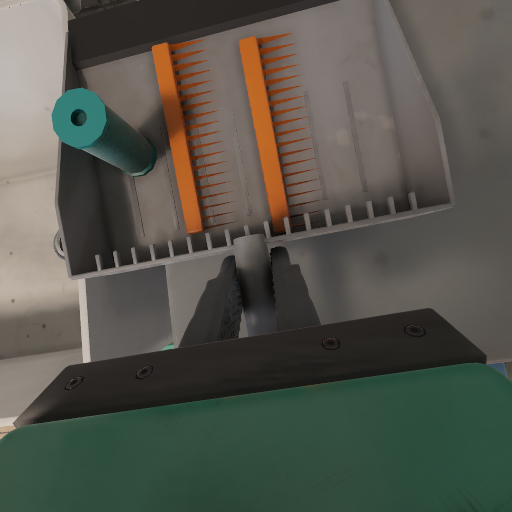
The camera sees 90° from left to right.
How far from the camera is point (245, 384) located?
0.06 m

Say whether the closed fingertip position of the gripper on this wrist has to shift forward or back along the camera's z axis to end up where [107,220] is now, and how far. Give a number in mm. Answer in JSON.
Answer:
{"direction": "forward", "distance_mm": 28}

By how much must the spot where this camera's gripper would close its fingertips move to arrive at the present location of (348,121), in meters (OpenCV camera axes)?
(0.069, -0.110, 0.009)

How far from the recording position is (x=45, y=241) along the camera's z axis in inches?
24.37

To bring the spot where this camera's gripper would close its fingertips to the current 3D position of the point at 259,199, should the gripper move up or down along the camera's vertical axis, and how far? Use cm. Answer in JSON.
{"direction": "up", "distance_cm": 5.2}

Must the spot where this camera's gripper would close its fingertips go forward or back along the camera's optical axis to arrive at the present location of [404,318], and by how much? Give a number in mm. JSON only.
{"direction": "back", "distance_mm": 117}

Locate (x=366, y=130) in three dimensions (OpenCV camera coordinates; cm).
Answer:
(8.4, -9.5, 19.4)

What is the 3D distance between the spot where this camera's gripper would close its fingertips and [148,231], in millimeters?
97

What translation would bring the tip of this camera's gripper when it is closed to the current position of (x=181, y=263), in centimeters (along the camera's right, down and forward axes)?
(-7.8, 0.0, 7.9)

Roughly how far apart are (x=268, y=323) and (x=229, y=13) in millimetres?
234

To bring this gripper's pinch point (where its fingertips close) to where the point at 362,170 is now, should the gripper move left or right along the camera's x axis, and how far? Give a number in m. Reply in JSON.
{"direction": "right", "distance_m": 0.079}

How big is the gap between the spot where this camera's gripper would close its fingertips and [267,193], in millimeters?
57

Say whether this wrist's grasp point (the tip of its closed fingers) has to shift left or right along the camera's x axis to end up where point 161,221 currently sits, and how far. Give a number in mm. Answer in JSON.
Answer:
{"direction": "left", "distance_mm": 78}

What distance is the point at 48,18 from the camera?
333mm

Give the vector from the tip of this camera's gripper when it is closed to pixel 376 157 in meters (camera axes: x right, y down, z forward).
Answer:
(0.090, -0.082, 0.009)

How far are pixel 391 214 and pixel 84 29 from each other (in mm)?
282

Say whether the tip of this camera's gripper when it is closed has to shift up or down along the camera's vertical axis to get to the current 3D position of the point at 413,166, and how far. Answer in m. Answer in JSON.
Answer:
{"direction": "up", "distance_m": 0.070}

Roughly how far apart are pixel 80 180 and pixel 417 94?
0.24 m

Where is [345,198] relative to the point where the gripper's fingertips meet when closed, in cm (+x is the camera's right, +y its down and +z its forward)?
(6.8, -5.2, 1.1)

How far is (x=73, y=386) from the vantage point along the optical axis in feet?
0.23
